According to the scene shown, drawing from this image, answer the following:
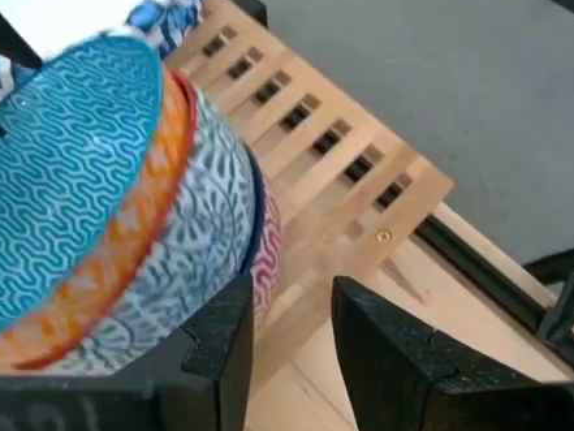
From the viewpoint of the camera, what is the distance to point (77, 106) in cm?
15.1

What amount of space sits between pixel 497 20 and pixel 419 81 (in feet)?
1.163

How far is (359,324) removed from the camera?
0.083m

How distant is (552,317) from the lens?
14.27 inches

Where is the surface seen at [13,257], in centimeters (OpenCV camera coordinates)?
(-9.6, 1.5, 14.1)

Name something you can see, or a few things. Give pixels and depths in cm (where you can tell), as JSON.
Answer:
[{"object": "grey-blue bowl", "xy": [205, 211], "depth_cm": 13.6}, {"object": "orange-sided bowl", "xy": [126, 232], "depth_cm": 11.8}, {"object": "red bowl", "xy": [266, 238]}]

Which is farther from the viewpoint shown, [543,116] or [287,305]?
[543,116]

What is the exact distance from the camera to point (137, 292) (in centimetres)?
12.5

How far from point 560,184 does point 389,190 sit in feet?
3.903

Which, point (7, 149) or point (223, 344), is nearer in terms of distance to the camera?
point (223, 344)

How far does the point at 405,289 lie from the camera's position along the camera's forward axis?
1.364ft

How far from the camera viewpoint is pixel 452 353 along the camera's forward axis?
0.067 m

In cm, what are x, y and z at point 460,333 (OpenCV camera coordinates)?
(16.0, 11.0, 40.2)

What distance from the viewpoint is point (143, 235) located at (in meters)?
0.121

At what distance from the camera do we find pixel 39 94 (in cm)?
15.8

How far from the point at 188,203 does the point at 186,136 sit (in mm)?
21

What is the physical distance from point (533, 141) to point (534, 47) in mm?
333

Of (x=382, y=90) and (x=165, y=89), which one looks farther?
(x=382, y=90)
